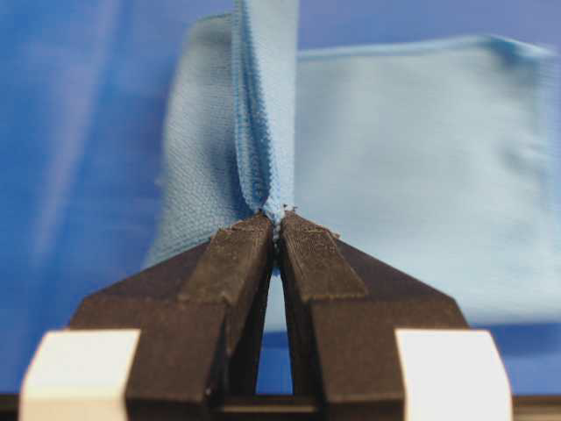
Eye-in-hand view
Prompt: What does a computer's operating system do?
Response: It manages the computer's hardware and lets other programs run on it.

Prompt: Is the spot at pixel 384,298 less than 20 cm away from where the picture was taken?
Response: yes

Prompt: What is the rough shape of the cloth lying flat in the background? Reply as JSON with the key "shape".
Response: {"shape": "rectangular"}

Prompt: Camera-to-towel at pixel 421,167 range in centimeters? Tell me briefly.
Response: Roughly 24.5 cm from the viewpoint.

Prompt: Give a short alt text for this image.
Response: Robot gripper holding a light blue cloth

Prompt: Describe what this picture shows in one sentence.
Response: A dark two-fingered gripper pinches a light blue cloth above a blue surface, where another pale blue cloth lies flat.

